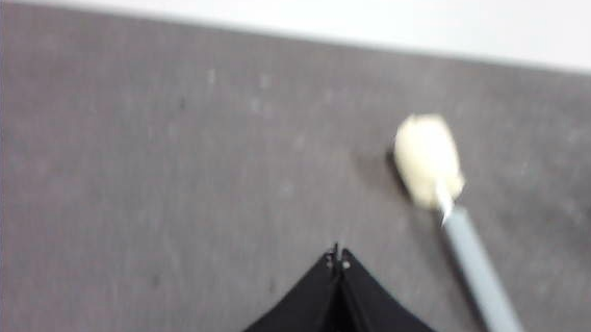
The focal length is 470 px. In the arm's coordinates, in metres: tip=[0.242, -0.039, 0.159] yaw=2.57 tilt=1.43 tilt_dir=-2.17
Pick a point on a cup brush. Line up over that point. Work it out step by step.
Cup brush: at (455, 221)
Going straight down, the gripper lands: below the image
Error right in the image ≈ 0.118 m
Error up in the image ≈ 0.212 m
Image right, in the arm's axes = (cos(yaw), sin(yaw)) = (cos(2.57), sin(2.57)) = (-0.841, 0.541)
Image up, in the arm's axes = (-sin(yaw), cos(yaw)) = (-0.541, -0.841)
Move = error right × image right + error up × image up = 0.118 × (-0.841, 0.541) + 0.212 × (-0.541, -0.841) = (-0.214, -0.114) m
Target = tip + move = (0.242, -0.039) + (-0.214, -0.114) = (0.028, -0.153) m
Length of the move = √((-0.214)² + (-0.114)²) = 0.242 m
Lined up before the move (within 0.02 m)? 0.242 ≥ 0.02, so no
